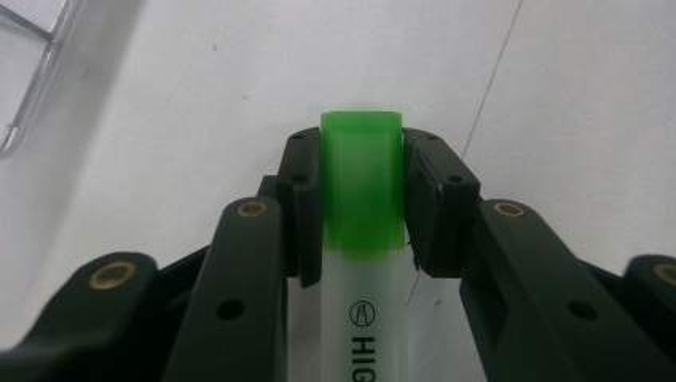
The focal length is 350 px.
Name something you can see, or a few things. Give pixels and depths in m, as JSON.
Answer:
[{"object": "highlighter", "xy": [362, 239], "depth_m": 0.088}]

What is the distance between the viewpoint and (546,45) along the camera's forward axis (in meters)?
0.111

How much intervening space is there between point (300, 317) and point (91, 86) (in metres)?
0.101

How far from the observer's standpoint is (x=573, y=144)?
10.9 centimetres

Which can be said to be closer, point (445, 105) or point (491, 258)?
point (491, 258)

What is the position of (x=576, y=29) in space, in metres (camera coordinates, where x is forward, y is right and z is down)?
(0.111, 0.077, -0.053)

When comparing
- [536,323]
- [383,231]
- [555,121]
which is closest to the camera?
[536,323]

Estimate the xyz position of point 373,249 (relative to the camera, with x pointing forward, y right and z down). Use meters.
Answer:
(0.088, 0.009, 0.015)

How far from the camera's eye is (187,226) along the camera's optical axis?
4.32 inches

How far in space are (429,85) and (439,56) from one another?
10 mm

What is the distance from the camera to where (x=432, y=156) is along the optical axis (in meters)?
0.084

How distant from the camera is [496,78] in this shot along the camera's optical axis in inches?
4.35

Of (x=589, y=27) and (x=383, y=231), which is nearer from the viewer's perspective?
(x=383, y=231)

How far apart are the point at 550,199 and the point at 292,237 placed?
8.3 cm

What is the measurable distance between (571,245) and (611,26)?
73 millimetres

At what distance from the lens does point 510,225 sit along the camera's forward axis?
7.2 cm

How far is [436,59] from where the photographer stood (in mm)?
111

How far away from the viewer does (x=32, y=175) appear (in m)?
0.111
